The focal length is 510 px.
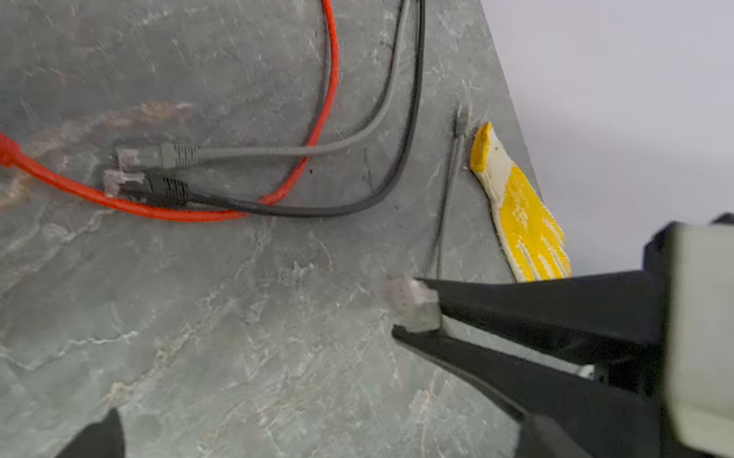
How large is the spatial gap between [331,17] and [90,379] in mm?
296

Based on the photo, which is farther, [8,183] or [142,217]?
[142,217]

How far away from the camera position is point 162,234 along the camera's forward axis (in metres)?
0.254

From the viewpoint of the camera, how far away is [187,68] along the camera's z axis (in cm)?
28.3

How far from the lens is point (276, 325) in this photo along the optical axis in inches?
11.91

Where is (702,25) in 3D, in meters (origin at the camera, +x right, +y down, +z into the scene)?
(0.388, -0.227, 0.628)

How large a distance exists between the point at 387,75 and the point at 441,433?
0.898ft

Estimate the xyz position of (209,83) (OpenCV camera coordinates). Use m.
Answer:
(-0.096, -0.083, 0.294)

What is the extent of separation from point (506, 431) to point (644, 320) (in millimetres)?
351

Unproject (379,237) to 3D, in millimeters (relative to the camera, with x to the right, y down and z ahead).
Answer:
(7, 4, 395)

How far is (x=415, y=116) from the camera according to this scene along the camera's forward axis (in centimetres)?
46.5

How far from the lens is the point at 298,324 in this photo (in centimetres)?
31.6

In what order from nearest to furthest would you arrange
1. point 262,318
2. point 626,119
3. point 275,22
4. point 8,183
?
point 8,183
point 262,318
point 275,22
point 626,119

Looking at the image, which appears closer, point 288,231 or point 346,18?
point 288,231

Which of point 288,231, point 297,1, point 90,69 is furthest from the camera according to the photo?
point 297,1

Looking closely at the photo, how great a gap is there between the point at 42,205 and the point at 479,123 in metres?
0.467

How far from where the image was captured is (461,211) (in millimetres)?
505

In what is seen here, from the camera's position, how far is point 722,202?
0.659 metres

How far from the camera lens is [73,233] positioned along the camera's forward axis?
21.9 centimetres

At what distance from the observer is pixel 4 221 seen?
0.649 feet

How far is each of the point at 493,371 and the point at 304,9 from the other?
302 mm

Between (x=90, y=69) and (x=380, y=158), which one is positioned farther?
(x=380, y=158)

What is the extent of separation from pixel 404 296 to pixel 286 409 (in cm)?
15.1
